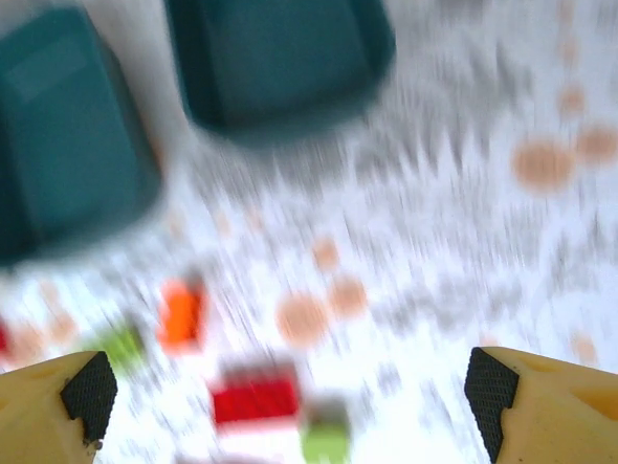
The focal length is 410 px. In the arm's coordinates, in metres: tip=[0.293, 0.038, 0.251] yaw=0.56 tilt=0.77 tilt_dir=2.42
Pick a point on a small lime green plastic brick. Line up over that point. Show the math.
Small lime green plastic brick: pixel (326, 442)
Spot straight below the gripper: (370, 344)
Error right in the picture: about -0.033 m
Error up in the picture: about -0.064 m
Picture right, in the arm's axes = (cos(yaw), sin(yaw)) = (cos(0.56), sin(0.56)) = (0.847, 0.531)
Picture up, in the arm's axes = (-sin(yaw), cos(yaw)) = (-0.531, 0.847)
Move = error right * picture right + error up * picture up = -0.033 * (0.847, 0.531) + (-0.064) * (-0.531, 0.847) = (0.006, -0.072) m
New position = tip + move = (0.293, 0.038) + (0.006, -0.072) = (0.299, -0.034) m
Distance to move = sqrt(0.006^2 + (-0.072)^2) = 0.072 m
Lined up to begin with (within 0.02 m)? 0.072 >= 0.02, so no
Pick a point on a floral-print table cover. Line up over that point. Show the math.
Floral-print table cover: pixel (446, 227)
Spot straight below the gripper: (370, 344)
Error right in the picture: about 0.064 m
Error up in the picture: about 0.085 m
Picture right, in the arm's axes = (cos(yaw), sin(yaw)) = (cos(0.56), sin(0.56)) = (0.847, 0.531)
Picture up, in the arm's axes = (-sin(yaw), cos(yaw)) = (-0.531, 0.847)
Move = error right * picture right + error up * picture up = 0.064 * (0.847, 0.531) + 0.085 * (-0.531, 0.847) = (0.009, 0.106) m
New position = tip + move = (0.293, 0.038) + (0.009, 0.106) = (0.302, 0.144) m
Distance to move = sqrt(0.009^2 + 0.106^2) = 0.106 m
Lined up to begin with (within 0.02 m)? 0.106 >= 0.02, so no
